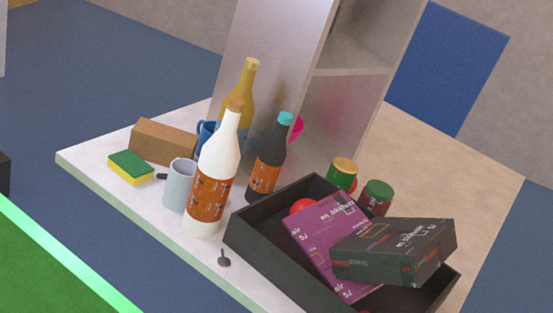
Which is the more faraway one, the box @ (394, 250) or the mug @ (179, 184)?
The mug
What's the spatial distance between the mug @ (179, 184) and the bottle @ (214, 175)?
About 5 inches
Between the spot at (124, 154) and the spot at (380, 239), how far is it?
About 23 inches
How long would a straight line from the box @ (394, 250) to the sponge @ (130, 167) be?
About 23 inches
Does the sponge @ (130, 167) appear closer to the camera than the bottle @ (214, 175) in this picture?
No
